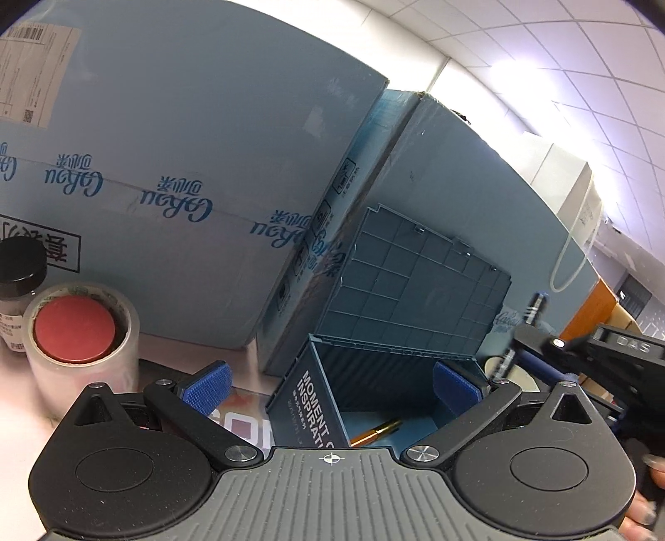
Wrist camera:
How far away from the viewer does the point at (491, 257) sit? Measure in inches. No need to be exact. 11 inches
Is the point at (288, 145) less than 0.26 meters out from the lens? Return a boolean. True
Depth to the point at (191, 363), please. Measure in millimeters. 253 millimeters
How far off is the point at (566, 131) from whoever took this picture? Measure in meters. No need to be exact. 2.77 meters
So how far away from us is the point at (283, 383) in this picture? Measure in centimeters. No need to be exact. 24 centimeters
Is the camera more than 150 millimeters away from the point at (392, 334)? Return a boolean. True
